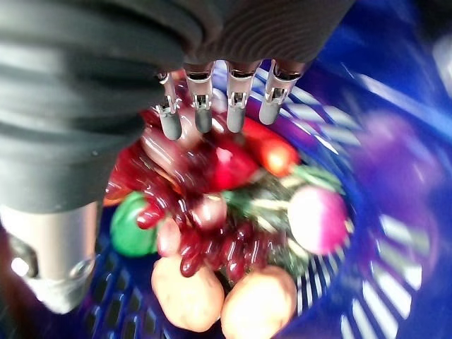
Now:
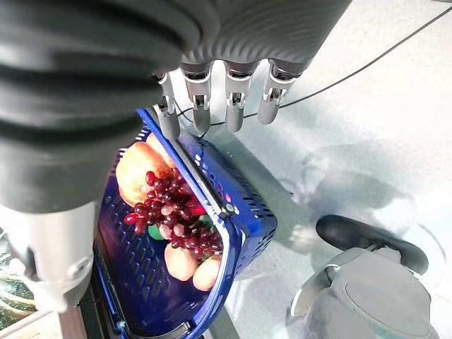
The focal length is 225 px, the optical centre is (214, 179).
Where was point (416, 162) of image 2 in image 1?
out of view
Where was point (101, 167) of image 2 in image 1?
on the gripper
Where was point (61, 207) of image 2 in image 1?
on the gripper
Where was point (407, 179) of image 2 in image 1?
out of view
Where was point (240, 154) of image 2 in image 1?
hidden
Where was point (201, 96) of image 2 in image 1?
on the gripper
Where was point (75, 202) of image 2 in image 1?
on the gripper
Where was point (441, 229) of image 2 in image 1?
out of view
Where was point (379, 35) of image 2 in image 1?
out of view
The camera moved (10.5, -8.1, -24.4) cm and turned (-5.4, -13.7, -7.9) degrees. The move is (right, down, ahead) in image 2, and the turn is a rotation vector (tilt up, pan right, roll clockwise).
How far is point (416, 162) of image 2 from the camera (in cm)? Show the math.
Same point in image 1: out of view, so can't triangulate
Estimated depth ≈ 50.6 cm
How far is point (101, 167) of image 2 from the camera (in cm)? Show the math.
Same point in image 1: it moves with the camera, so can't triangulate
Estimated depth ≈ 6.3 cm
